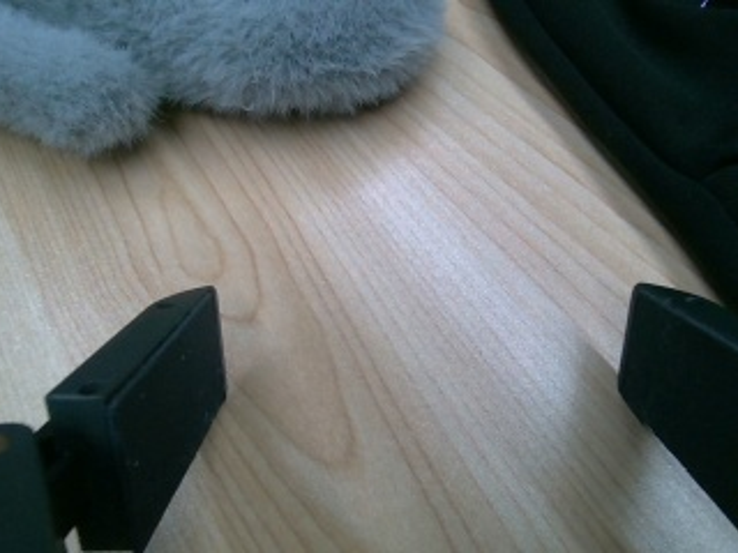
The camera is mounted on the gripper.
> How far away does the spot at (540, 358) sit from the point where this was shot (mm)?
104
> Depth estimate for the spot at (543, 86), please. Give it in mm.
143
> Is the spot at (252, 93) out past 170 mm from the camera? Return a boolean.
False
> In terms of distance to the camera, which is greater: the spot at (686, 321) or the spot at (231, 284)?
spot at (231, 284)
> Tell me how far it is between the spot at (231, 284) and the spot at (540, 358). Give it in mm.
69
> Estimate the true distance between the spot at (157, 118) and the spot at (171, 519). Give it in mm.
102
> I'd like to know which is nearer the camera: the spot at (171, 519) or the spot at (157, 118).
spot at (171, 519)
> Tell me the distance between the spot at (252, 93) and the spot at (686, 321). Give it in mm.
111
